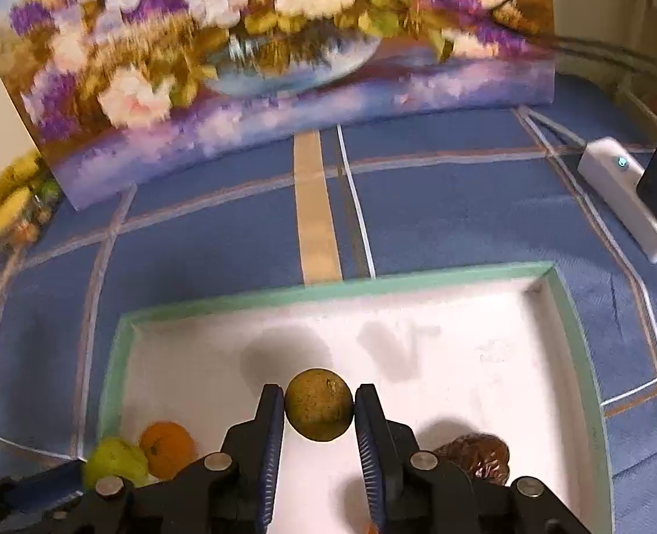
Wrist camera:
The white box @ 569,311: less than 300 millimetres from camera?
yes
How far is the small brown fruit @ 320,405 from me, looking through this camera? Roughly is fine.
116 millimetres
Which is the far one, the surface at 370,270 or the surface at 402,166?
the surface at 402,166
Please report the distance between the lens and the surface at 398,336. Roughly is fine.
205 millimetres
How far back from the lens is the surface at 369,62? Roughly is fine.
290 millimetres
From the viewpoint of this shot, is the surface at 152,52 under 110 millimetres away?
no
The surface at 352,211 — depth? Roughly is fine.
259 millimetres
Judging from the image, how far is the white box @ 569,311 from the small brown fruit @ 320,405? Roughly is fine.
152 millimetres
